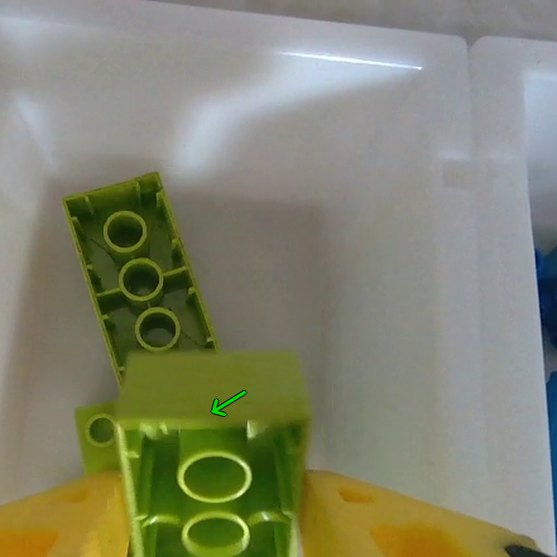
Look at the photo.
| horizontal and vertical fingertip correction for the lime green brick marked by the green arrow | 0.0 inches to the left and 0.8 inches up. |
